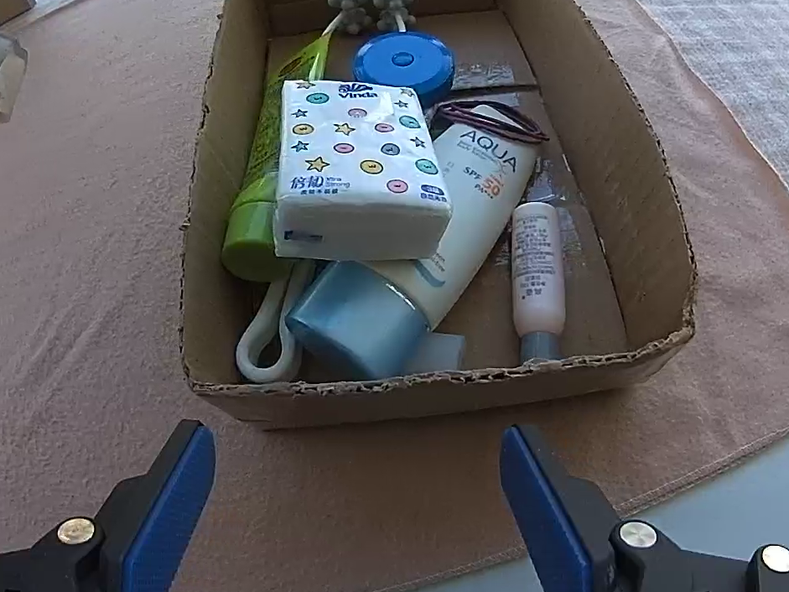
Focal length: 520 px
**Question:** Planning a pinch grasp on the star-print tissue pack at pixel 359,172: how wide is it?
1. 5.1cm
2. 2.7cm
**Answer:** 1

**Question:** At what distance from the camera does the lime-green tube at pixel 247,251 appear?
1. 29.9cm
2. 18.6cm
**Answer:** 2

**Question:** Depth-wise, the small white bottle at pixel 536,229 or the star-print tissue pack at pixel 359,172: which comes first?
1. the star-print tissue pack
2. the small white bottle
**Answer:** 1

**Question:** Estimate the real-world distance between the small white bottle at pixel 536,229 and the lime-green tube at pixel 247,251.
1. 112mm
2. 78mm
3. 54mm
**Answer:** 1

